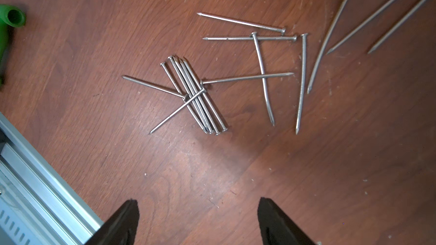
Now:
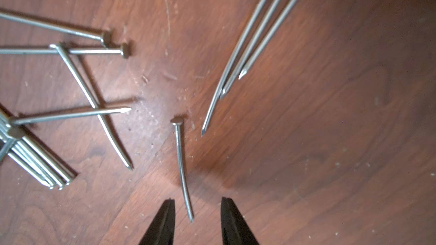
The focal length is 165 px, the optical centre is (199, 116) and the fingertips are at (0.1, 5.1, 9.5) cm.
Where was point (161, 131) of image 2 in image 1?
[303, 96]
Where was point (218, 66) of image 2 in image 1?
[357, 49]
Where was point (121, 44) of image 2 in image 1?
[290, 35]
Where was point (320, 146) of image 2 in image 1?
out of view
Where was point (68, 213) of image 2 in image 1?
[208, 160]
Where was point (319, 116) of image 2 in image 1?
out of view
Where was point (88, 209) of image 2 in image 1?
[225, 159]
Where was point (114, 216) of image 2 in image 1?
[245, 168]
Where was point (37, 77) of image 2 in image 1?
[225, 55]
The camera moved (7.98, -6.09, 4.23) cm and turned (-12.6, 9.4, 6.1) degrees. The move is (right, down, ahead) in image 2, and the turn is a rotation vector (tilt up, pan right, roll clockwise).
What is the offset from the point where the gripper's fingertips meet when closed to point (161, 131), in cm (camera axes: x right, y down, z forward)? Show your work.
Match in image 1: (303, 96)
Lens distortion: small
With the camera's turn undone = (303, 96) rotated by (12.6, -9.4, -6.1) degrees = (269, 51)
Disparity in x = 269 − 161 = 108 px
Pixels from centre = 269 − 199 = 70 px
Depth = (focal length × move right − pixels from centre × move ahead) ÷ disparity = (165 × 7.98 − 70 × 4.23) ÷ 108 = (1316.7 − 296.1) ÷ 108 = 1020.6 ÷ 108 = 9.5 cm
Right of the camera = (x − centre x) × depth ÷ focal length = (161 − 199) × 9.5 ÷ 165 = -2.2 cm
Down from the camera = (y − centre y) × depth ÷ focal length = (131 − 116) × 9.5 ÷ 165 = 0.9 cm
From the fingertips = (right, down, depth) − fingertips = (-2.2, 0.9, 9.5) − (0.1, 5.1, 9.5) = (-2.3, -4.2, 0.0) cm
Would closing now pinch that exact spot? no
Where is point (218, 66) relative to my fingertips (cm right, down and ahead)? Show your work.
Match in image 1: (357, 49)
Lens distortion: small
With the camera's turn undone = (357, 49) rotated by (12.6, -9.4, -6.1) degrees = (318, -1)
Disparity in x = 318 − 218 = 100 px
Pixels from centre = 318 − 199 = 119 px
Depth = (focal length × move right − pixels from centre × move ahead) ÷ disparity = (165 × 7.98 − 119 × 4.23) ÷ 100 = (1316.7 − 503.37) ÷ 100 = 813.33 ÷ 100 = 8.1 cm
Right of the camera ≈ 1.0 cm
Down from the camera ≈ -2.3 cm
From the fingertips = (right, down, depth) − fingertips = (1.0, -2.3, 8.1) − (0.1, 5.1, 9.5) = (0.9, -7.4, -1.4) cm
Would closing now pinch that exact spot? no
